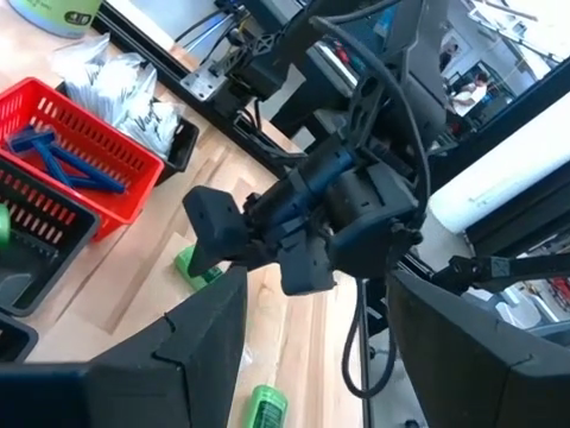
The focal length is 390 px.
The Euclidean distance from the gripper fingertips to the red basket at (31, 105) is 41.1 cm.
